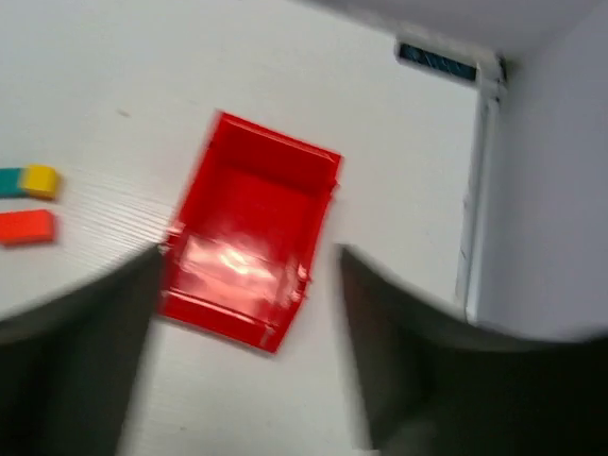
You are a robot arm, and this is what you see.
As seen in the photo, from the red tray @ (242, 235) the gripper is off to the right.
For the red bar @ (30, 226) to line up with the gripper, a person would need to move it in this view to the right.
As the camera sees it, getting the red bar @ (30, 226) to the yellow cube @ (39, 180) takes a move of 1 millimeter right, 42 millimeters up and 13 millimeters forward.
